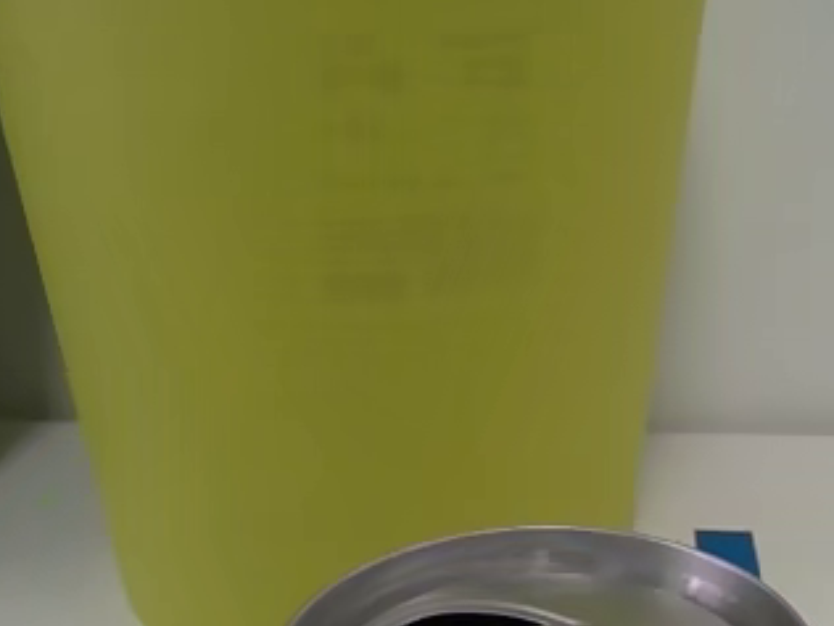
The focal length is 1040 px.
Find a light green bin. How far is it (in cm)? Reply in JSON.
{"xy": [339, 112], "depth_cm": 21.1}
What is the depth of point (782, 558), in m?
0.331
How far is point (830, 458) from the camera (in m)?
0.403
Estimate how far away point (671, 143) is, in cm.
27.2
